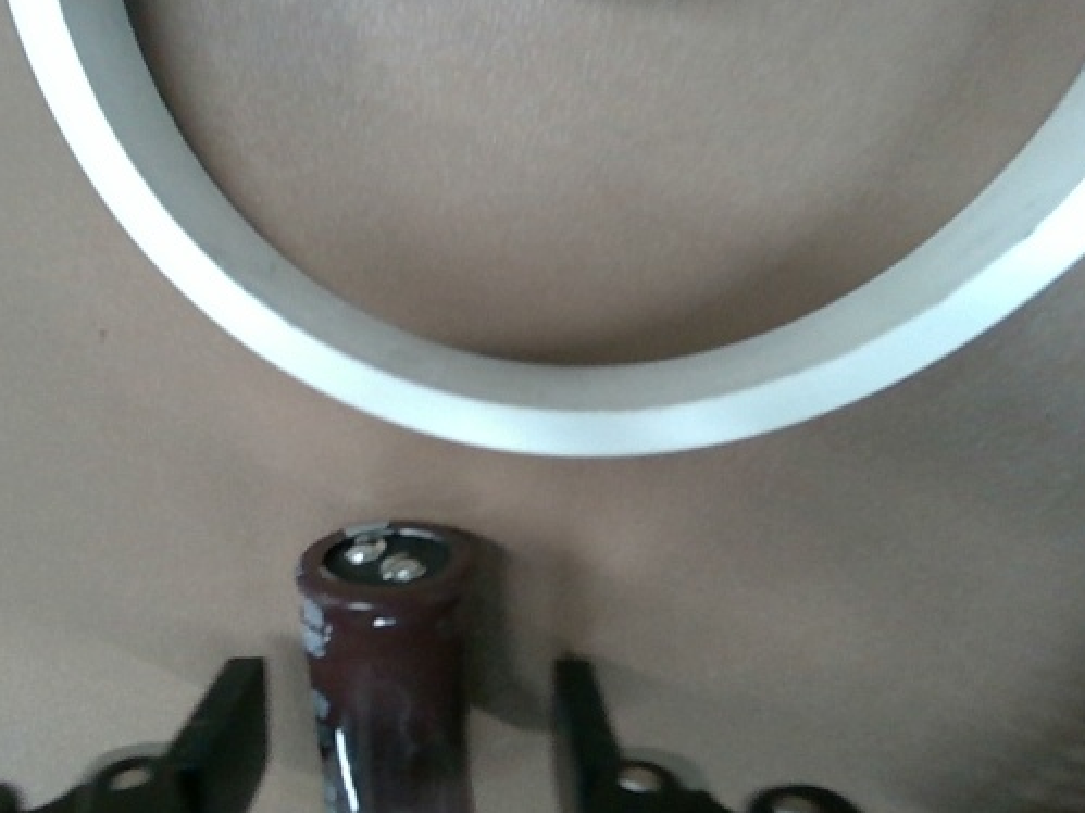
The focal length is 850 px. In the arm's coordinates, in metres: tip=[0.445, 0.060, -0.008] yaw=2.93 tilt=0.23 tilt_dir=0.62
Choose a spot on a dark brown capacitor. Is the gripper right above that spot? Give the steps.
Dark brown capacitor: at (388, 720)
Where the gripper would land: (406, 732)
Gap right in the picture: about 0.003 m
Gap up in the picture: about 0.020 m
Picture right, in the arm's axes = (cos(yaw), sin(yaw)) = (cos(2.93), sin(2.93)) = (-0.978, 0.210)
Picture up, in the arm's axes = (-sin(yaw), cos(yaw)) = (-0.210, -0.978)
Move = gap right * picture right + gap up * picture up = 0.003 * (-0.978, 0.210) + 0.020 * (-0.210, -0.978) = (-0.007, -0.019) m
Target = tip + move = (0.445, 0.060) + (-0.007, -0.019) = (0.438, 0.041) m
Distance to move = sqrt((-0.007)^2 + (-0.019)^2) = 0.02025 m
Lined up (within 0.02 m)? 0.02025 >= 0.02, so no
